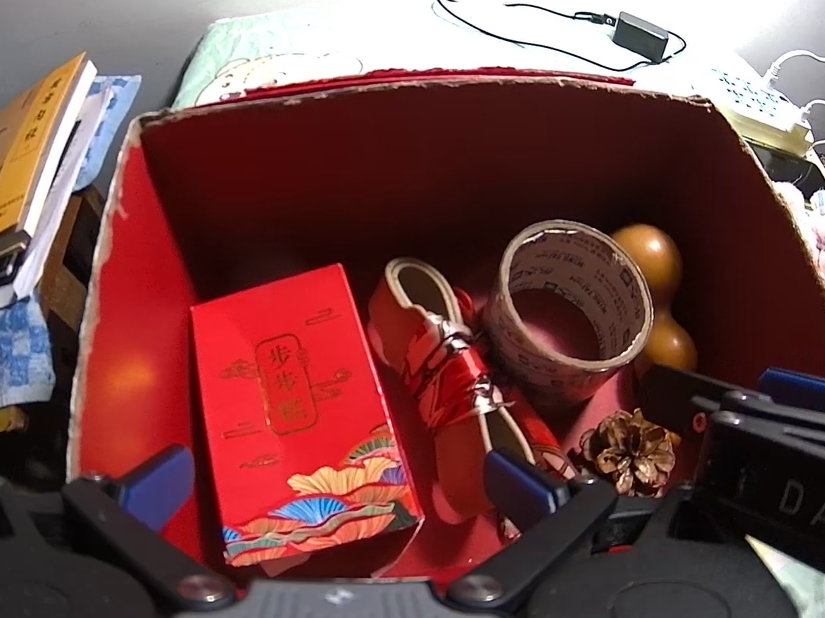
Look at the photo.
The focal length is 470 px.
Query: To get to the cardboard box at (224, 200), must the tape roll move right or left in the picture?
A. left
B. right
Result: A
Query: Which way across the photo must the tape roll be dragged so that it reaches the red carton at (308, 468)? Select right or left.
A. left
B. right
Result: A
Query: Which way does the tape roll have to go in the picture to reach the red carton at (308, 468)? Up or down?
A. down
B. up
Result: A
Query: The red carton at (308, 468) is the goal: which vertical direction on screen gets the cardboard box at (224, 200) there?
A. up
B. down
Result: B
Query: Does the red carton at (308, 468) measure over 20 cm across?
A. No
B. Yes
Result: A
